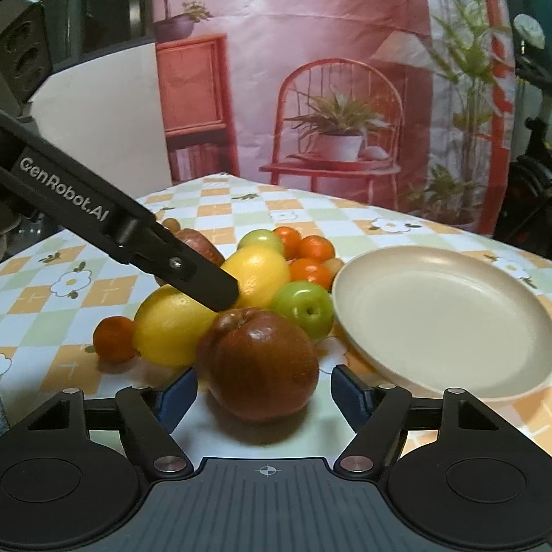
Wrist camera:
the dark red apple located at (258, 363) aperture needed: 5.7 centimeters
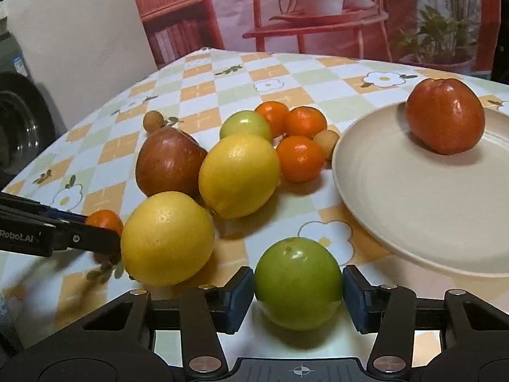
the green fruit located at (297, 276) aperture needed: 3.6 centimeters
